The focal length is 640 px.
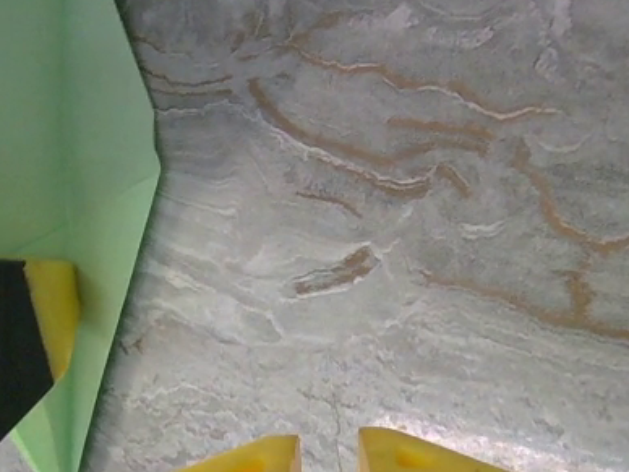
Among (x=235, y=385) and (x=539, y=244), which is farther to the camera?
(x=235, y=385)

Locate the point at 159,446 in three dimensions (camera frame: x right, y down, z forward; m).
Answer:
(-0.046, 0.063, 0.189)

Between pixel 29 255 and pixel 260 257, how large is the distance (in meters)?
0.087

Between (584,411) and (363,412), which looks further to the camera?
(363,412)

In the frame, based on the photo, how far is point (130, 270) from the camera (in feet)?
0.617

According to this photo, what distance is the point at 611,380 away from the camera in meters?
0.109

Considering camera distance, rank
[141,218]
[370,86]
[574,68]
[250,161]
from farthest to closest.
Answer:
1. [141,218]
2. [250,161]
3. [370,86]
4. [574,68]

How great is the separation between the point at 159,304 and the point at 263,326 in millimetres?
40

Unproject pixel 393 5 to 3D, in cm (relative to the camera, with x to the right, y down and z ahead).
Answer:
(1.6, -4.6, 12.6)

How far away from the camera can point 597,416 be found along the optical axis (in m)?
0.111

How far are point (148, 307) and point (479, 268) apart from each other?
0.103 meters

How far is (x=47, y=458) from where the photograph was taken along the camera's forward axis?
8.64 inches

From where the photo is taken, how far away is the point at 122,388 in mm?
198

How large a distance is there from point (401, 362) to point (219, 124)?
0.242 ft

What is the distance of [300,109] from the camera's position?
0.143 metres

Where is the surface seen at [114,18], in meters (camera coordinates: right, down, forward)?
(-0.057, -0.062, 0.179)

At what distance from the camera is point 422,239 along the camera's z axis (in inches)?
5.05

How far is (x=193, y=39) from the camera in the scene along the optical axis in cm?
16.2

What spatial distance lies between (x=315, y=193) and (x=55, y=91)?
104mm

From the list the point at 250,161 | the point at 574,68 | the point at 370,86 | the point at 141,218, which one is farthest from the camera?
the point at 141,218

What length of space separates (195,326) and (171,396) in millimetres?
25

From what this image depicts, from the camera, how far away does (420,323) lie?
13.1cm

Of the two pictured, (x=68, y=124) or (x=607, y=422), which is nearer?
(x=607, y=422)
